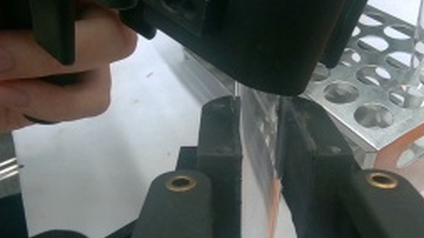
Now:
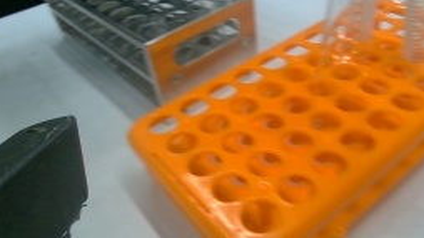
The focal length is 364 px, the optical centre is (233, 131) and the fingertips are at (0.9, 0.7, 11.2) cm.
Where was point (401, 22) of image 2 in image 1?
out of view
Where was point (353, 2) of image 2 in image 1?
out of view
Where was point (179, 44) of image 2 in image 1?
[408, 143]
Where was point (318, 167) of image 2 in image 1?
out of view
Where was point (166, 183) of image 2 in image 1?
out of view
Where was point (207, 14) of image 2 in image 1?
out of view
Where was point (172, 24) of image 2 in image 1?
[401, 111]
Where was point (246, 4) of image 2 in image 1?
out of view
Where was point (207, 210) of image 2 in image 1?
out of view
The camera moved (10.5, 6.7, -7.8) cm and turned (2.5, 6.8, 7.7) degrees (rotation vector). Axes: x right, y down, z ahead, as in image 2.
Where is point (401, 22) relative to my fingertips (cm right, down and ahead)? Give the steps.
In image 1: out of view, so can't triangulate
Estimated depth ≈ 27.7 cm
Right of the camera ≈ 12.9 cm
Down from the camera ≈ -8.4 cm
From the fingertips = (right, down, depth) − fingertips = (12.9, -8.4, 27.7) − (0.9, 0.7, 11.2) = (12.0, -9.1, 16.5) cm
If I closed now, would that point be between the fingertips? no
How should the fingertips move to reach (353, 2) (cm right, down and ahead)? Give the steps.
In image 1: out of view, so can't triangulate
Estimated depth ≈ 19.3 cm
Right of the camera = (x − centre x) × depth / focal length = (353 − 233) × 19.3 / 364 = 6.4 cm
Down from the camera = (y − centre y) × depth / focal length = (2 − 131) × 19.3 / 364 = -6.8 cm
From the fingertips = (right, down, depth) − fingertips = (6.4, -6.8, 19.3) − (0.9, 0.7, 11.2) = (5.5, -7.5, 8.1) cm
If I closed now, would that point be between the fingertips? no
